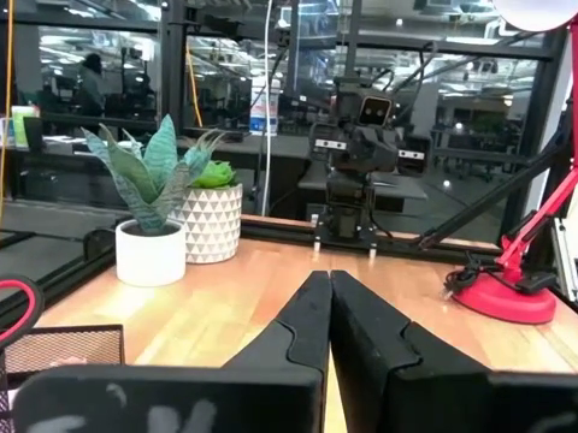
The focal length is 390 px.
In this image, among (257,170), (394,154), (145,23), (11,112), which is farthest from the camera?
(145,23)

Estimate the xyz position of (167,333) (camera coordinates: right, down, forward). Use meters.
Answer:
(-0.140, 0.135, 0.445)

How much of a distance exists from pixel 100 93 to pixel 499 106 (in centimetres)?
330.2

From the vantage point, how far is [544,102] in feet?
10.285

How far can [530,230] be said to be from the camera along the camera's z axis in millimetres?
602

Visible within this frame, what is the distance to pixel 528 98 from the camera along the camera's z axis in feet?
10.366

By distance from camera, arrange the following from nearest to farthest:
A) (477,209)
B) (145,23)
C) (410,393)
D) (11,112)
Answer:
(410,393) < (477,209) < (11,112) < (145,23)

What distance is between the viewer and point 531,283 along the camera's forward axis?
1.884 ft

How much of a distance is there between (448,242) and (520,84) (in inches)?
117.47

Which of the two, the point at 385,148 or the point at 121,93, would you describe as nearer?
the point at 385,148

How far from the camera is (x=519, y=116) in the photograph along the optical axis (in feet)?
10.488

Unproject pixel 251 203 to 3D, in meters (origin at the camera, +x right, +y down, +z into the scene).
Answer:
(-0.110, -0.036, 1.125)

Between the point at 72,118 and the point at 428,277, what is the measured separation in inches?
136.69

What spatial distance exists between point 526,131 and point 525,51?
625mm

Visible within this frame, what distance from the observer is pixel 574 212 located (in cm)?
74.4

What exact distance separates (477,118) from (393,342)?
11.885 feet

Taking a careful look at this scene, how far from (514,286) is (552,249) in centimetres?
18.6

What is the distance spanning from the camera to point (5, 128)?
2.010 metres

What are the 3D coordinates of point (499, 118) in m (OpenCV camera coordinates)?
(1.724, -0.805, 3.218)

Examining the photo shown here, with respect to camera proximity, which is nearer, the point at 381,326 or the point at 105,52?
the point at 381,326

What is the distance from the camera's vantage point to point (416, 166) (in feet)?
1.996

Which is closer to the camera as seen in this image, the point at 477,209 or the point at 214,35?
the point at 477,209

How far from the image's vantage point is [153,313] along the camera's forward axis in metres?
0.486
